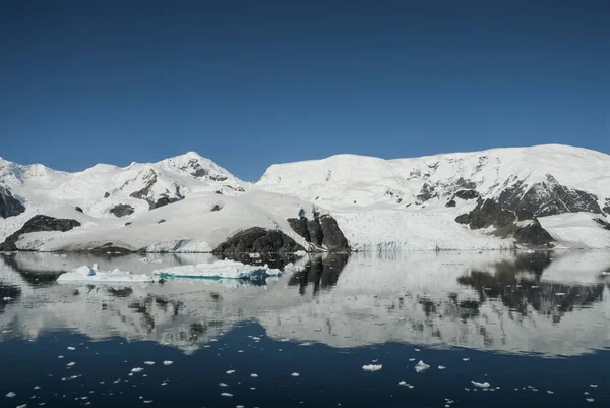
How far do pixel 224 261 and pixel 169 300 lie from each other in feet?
56.4

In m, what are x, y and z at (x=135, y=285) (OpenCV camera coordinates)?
(-11.56, 5.55, 37.03)

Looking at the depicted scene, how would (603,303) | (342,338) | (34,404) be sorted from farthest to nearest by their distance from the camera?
(603,303), (342,338), (34,404)

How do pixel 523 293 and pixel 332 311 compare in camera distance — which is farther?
pixel 523 293

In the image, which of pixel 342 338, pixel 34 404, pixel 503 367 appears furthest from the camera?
pixel 342 338

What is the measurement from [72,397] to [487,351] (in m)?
12.9

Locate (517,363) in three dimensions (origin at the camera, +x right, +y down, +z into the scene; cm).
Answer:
(663, 497, 1688)

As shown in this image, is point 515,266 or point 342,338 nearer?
point 342,338

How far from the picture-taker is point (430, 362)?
56.0 feet

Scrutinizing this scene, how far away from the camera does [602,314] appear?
25.5 m

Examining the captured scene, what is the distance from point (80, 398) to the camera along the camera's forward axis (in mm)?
13664

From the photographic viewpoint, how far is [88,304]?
28047mm

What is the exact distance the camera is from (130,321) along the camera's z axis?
23.5 meters

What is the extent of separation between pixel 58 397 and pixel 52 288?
925 inches

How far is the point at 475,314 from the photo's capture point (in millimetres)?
25234

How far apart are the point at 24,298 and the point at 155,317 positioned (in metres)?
10.5

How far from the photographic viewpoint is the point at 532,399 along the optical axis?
1373 centimetres

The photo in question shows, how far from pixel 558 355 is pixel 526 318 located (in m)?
6.37

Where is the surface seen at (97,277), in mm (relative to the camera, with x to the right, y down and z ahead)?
(-14963, 5268, 39031)

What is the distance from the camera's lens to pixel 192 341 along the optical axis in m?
19.8

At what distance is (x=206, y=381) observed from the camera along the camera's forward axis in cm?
1517

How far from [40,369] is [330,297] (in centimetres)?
1797

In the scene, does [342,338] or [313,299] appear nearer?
[342,338]
